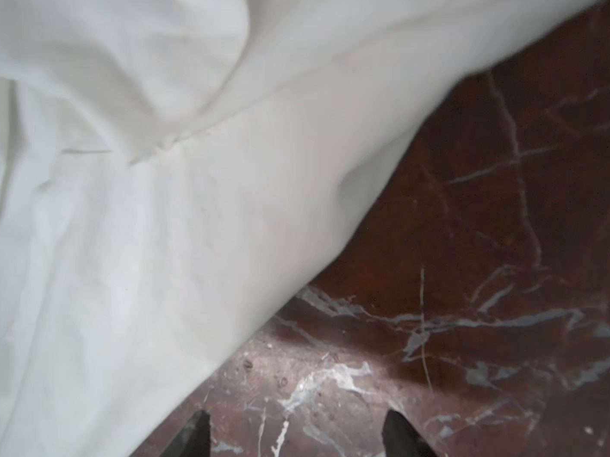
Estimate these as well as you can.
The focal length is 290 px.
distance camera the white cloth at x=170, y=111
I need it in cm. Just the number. 9.2
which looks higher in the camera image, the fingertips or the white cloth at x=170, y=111 the white cloth at x=170, y=111
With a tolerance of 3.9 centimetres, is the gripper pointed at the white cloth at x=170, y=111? no
